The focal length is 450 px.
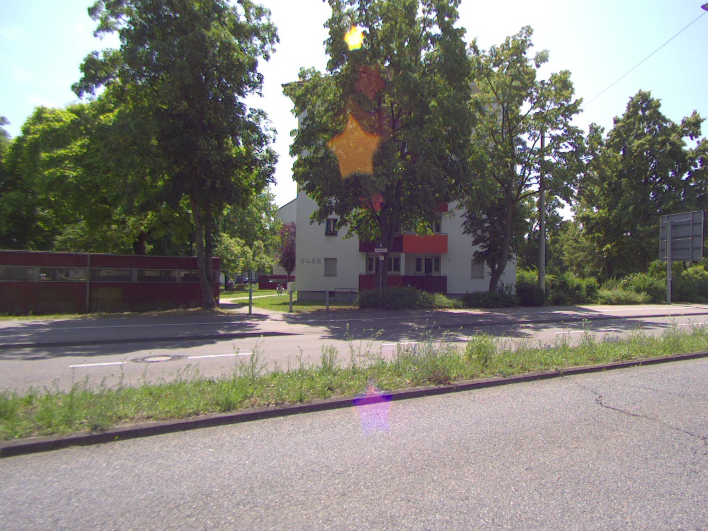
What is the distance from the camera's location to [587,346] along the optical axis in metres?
7.37

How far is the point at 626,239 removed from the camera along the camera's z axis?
138 feet

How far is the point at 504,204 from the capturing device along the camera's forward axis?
75.4ft

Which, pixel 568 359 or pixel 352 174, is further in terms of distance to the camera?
pixel 352 174

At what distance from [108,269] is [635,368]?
18.0m

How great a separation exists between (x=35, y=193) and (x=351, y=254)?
17778mm

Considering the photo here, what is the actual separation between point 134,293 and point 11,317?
6.94 metres

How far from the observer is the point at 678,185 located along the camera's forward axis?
34871 mm

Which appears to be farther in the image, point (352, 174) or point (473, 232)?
point (473, 232)

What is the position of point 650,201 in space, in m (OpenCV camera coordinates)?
(24.71, -5.10, 36.19)

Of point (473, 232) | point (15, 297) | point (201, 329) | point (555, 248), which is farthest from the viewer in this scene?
point (555, 248)

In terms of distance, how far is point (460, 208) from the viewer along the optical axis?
98.4 ft

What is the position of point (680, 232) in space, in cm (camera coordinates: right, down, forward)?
(2107, -206, 2794)

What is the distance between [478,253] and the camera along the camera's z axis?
960 inches

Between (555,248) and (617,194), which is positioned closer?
(617,194)

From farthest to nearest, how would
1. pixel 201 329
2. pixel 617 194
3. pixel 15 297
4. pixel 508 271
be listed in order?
pixel 617 194, pixel 508 271, pixel 15 297, pixel 201 329

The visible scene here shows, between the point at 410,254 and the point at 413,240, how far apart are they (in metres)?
1.33

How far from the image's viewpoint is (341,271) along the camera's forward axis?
102 ft

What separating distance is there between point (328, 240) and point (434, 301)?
12.5 m

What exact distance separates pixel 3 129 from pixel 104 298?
16.5 meters

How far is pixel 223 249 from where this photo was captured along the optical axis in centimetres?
4437

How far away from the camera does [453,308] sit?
58.7ft

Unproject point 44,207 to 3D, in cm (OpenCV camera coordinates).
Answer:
(-1613, -291, 2471)
